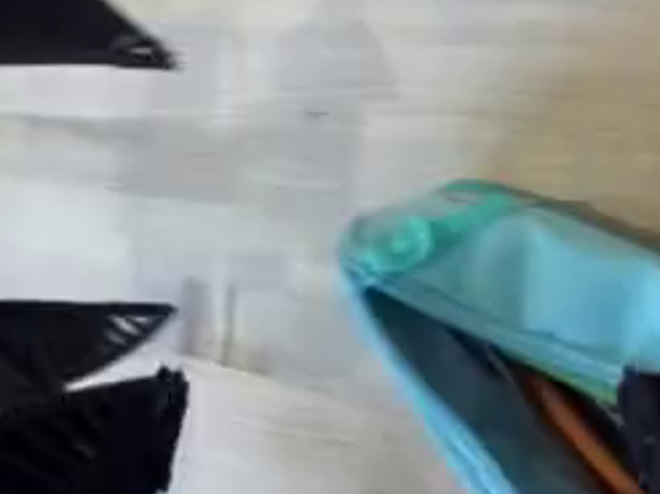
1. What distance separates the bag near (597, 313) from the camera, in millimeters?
353 millimeters
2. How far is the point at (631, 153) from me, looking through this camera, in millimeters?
417 millimeters
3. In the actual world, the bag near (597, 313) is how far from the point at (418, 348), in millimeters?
69 millimeters
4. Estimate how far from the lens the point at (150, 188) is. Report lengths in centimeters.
62.0 centimeters
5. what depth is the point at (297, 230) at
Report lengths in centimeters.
53.6 centimeters
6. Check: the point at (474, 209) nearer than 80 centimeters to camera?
Yes
